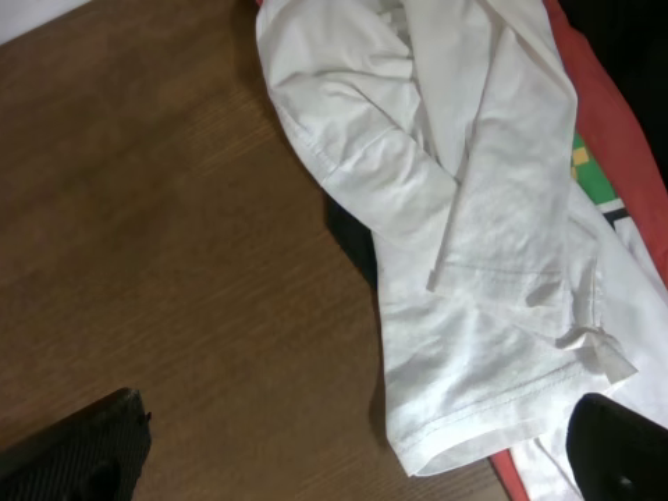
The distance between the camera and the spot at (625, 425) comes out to 7.5 centimeters.
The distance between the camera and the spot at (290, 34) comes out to 27.4 centimeters.
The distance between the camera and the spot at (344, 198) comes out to 28.7 centimeters.
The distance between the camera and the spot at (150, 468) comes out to 28.1 centimeters.
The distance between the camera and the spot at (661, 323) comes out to 24.9 centimeters.
